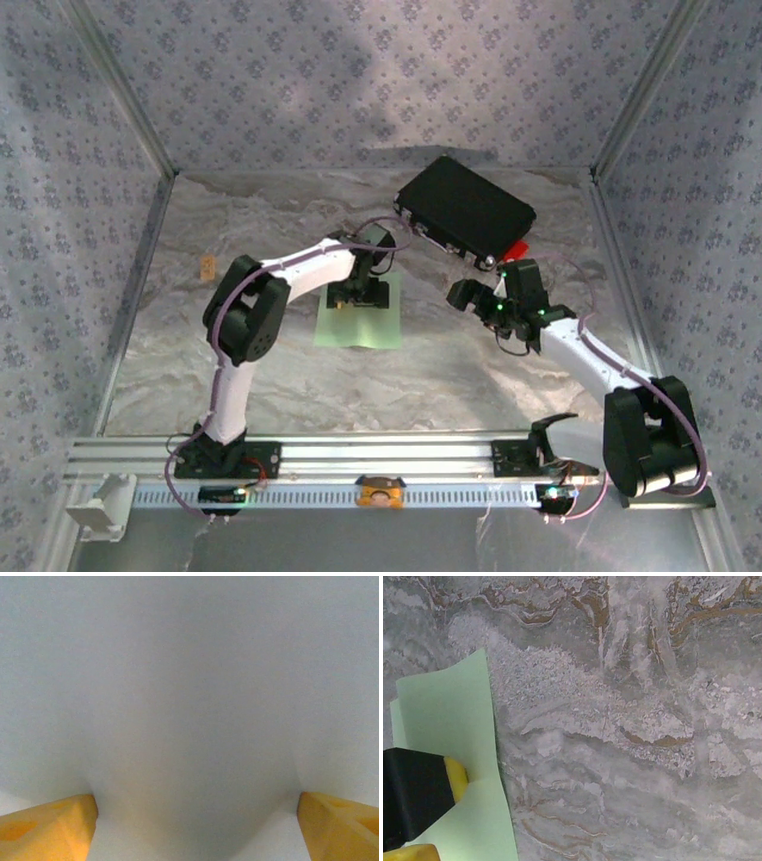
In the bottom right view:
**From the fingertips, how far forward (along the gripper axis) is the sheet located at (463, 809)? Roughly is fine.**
The fingertips would draw even with the sheet located at (463, 809) after a forward move of 6 inches.

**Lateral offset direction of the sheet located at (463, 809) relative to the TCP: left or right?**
Relative to my fingers, the sheet located at (463, 809) is on my left.

